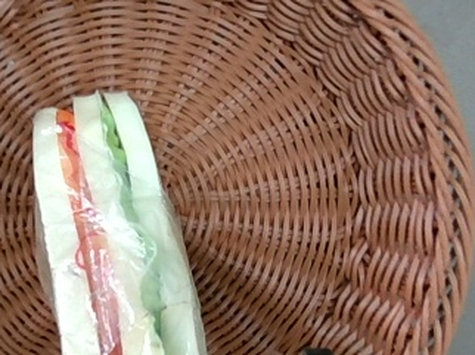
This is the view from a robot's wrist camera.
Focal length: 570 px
Where should a robot be, right or left of the sandwich, to push it away from the side edge of the picture it's nearest?
Answer: Left
If only the left half of the picture were blacked out, would the sandwich be mostly blacked out too?
Answer: Yes
One statement says the basket at column 316, row 68 is right of the image centre; another says it is left. Which should be accepted, the first or the second?
Answer: The first
To slide the basket at column 316, row 68 to the horizontal centre of the photo, which way should it move, right or left?
Answer: Left
